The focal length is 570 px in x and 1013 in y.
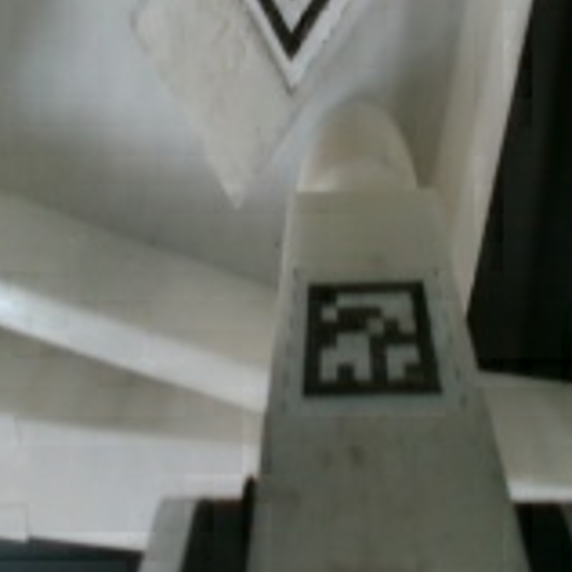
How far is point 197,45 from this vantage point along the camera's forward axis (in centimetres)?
11.7

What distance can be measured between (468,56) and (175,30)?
7.1cm

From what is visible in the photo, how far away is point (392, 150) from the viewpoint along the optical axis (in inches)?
5.13

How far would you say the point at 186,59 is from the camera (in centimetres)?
11.8

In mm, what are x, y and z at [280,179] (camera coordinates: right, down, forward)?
(-1, -16, 154)

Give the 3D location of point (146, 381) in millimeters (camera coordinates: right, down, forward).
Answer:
(-36, 14, 153)

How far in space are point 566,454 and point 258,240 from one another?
88 millimetres

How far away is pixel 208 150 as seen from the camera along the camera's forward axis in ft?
0.40

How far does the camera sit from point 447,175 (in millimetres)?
146

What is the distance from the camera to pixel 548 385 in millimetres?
163

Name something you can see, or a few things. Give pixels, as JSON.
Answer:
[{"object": "leg", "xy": [378, 381]}]

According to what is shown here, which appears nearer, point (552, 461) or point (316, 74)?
point (316, 74)

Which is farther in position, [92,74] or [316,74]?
[92,74]

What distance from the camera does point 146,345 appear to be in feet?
0.46

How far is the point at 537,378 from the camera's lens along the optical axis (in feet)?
0.54

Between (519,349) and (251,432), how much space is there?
79mm

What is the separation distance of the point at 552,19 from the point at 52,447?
0.14 meters

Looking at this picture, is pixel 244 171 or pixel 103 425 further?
pixel 103 425
